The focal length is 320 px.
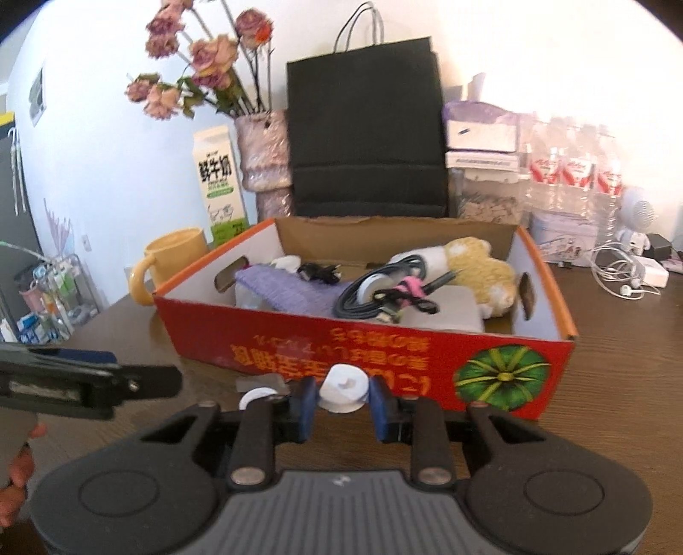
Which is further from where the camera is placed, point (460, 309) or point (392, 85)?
point (392, 85)

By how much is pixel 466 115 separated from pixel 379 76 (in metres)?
0.14

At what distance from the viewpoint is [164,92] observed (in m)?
0.40

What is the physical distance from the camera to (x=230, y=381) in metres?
0.25

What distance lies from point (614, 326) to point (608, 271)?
0.16 metres

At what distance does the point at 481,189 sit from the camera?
0.41m

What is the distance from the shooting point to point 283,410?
94 mm

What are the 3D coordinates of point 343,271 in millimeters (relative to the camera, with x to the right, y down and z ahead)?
(1, -48, 418)

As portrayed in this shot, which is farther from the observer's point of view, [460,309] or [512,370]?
[460,309]

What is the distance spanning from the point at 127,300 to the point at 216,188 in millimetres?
255

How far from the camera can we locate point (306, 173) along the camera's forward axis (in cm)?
50.8

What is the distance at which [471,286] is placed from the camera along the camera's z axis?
0.27 metres

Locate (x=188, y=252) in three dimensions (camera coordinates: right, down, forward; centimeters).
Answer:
(-20.9, -7.6, 39.1)

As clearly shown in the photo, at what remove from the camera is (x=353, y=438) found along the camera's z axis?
19.7 centimetres

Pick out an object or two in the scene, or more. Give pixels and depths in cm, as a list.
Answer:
- red cardboard box (384,354): 19.2 cm

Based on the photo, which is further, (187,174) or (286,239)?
(187,174)

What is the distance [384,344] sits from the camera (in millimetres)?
187

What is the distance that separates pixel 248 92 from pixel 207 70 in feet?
0.40
